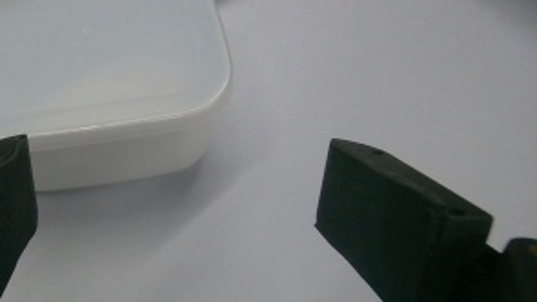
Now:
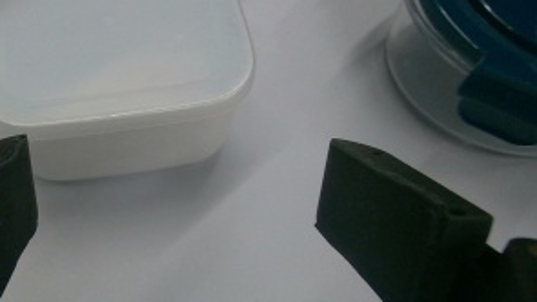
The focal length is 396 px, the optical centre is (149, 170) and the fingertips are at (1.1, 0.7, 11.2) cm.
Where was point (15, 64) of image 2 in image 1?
out of view
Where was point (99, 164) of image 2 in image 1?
[82, 174]
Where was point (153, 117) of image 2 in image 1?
[132, 128]
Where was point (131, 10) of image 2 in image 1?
[110, 19]
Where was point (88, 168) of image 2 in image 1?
[72, 178]
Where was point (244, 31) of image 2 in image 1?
[220, 42]
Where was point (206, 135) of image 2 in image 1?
[188, 145]
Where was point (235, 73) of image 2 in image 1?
[214, 83]
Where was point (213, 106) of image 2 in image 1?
[193, 116]
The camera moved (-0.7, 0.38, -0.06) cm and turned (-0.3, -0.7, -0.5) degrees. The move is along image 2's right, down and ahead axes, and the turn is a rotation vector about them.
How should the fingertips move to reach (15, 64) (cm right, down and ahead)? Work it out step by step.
In image 1: out of view, so can't triangulate
Depth by eye ≈ 17.1 cm
Right of the camera = (x − centre x) × depth / focal length = (15 − 149) × 17.1 / 396 = -5.8 cm
Down from the camera = (y − centre y) × depth / focal length = (64 − 170) × 17.1 / 396 = -4.6 cm
From the fingertips = (right, down, depth) − fingertips = (-5.8, -4.6, 17.1) − (1.1, 0.7, 11.2) = (-6.9, -5.3, 5.9) cm
Would closing now pinch that exact spot? no
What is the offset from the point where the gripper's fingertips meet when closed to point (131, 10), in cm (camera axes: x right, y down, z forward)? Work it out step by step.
In image 1: (110, 19)
Lens distortion: small, but the shift is too small to rely on once the turn is undone
Depth by eye ≈ 18.4 cm
Right of the camera = (x − centre x) × depth / focal length = (131 − 149) × 18.4 / 396 = -0.8 cm
Down from the camera = (y − centre y) × depth / focal length = (10 − 170) × 18.4 / 396 = -7.4 cm
From the fingertips = (right, down, depth) − fingertips = (-0.8, -7.4, 18.4) − (1.1, 0.7, 11.2) = (-1.9, -8.1, 7.2) cm
Would closing now pinch that exact spot? no
